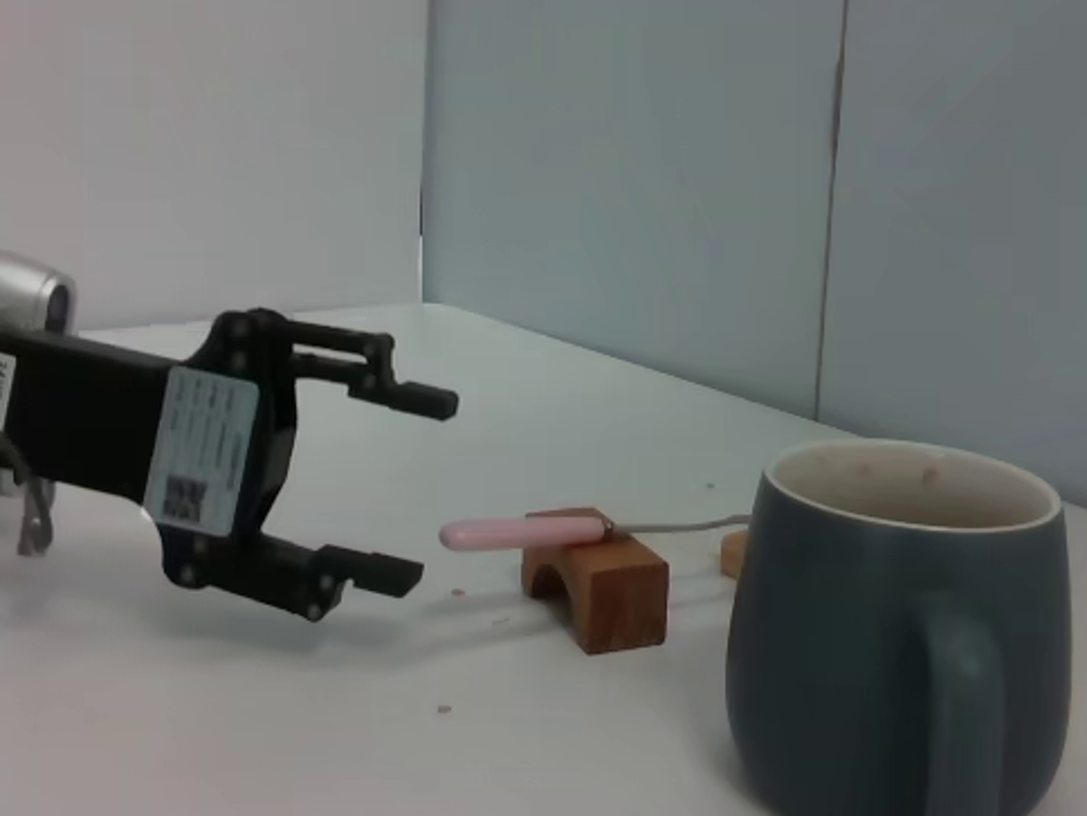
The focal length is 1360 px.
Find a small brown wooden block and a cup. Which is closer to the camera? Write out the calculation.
Small brown wooden block: pixel (614, 581), depth ≈ 45.2 cm
Cup: pixel (899, 648), depth ≈ 33.5 cm
Depths: 33.5 < 45.2
Closer to the camera: cup
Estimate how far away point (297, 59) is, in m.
0.942
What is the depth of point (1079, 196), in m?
0.623
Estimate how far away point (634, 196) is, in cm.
85.6
